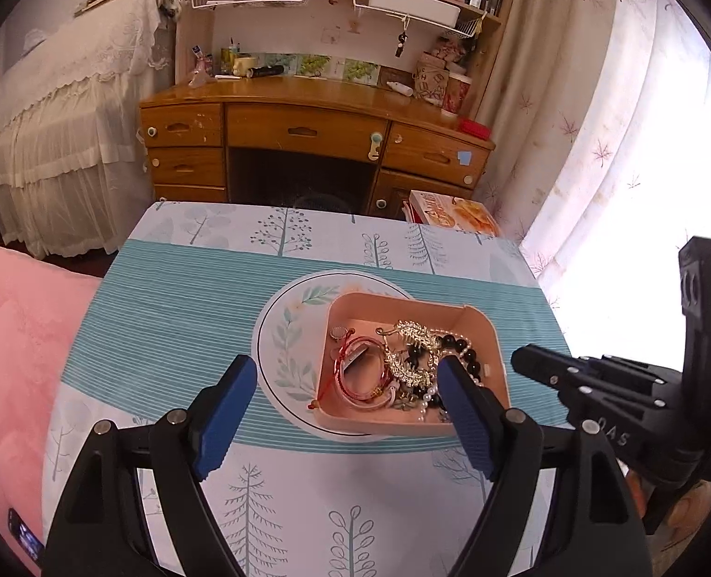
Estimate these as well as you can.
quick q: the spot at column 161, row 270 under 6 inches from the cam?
No.
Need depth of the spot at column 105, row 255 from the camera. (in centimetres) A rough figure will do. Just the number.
93
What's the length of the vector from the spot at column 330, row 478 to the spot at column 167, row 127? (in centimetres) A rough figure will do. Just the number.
101
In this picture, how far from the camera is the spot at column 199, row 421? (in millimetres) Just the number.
69
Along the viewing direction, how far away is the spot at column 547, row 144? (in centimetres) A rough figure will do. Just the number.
56
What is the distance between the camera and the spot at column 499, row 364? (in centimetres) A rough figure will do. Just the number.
24
